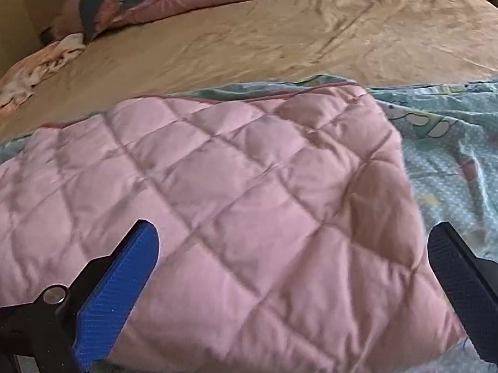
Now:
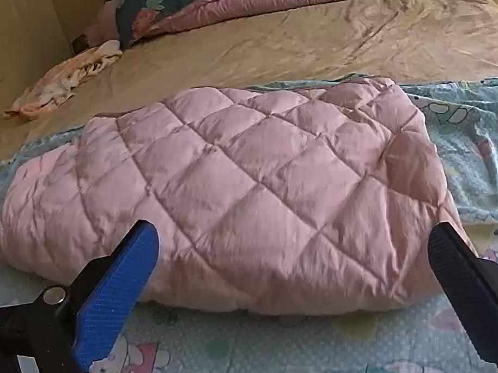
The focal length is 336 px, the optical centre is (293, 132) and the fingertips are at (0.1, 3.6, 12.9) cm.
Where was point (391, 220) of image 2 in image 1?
[353, 284]
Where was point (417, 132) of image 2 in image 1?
[389, 163]
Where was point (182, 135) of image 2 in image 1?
[114, 163]
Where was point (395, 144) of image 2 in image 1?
[362, 179]
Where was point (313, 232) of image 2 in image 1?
[255, 301]
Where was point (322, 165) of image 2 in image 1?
[270, 209]
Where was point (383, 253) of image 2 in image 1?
[341, 331]
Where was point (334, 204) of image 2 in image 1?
[282, 265]
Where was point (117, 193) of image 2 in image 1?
[44, 234]
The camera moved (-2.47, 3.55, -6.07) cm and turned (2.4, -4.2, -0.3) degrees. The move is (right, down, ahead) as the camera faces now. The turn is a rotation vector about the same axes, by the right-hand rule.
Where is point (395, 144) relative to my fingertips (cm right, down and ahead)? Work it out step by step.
Match in image 1: (362, 179)
Lens distortion: small
Without the rotation = (362, 179) rotated by (-2.4, 4.2, 0.3) degrees = (388, 195)
Parallax in y = 195 − 144 = 51 px
Pixels from centre = 195 − 132 = 63 px
Depth = (focal length × move down − pixels from centre × move ahead) / parallax = (336 × 3.55 − 63 × (-6.07)) / 51 = (1192.8 − (-382.41)) / 51 = 1575.21 / 51 = 30.9 cm
Right of the camera ≈ 9.6 cm
Down from the camera ≈ 1.2 cm
From the fingertips = (right, down, depth) − fingertips = (9.6, 1.2, 30.9) − (0.1, 3.6, 12.9) = (9.5, -2.4, 18.0) cm
Between the fingers? no
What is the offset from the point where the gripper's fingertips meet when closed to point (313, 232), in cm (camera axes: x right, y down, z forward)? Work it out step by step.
Match in image 1: (255, 301)
Lens distortion: too large to triangulate
Depth by eye ≈ 23.9 cm
Right of the camera ≈ 1.5 cm
Down from the camera ≈ 7.4 cm
From the fingertips = (right, down, depth) − fingertips = (1.5, 7.4, 23.9) − (0.1, 3.6, 12.9) = (1.4, 3.8, 11.0) cm
Between the fingers? no
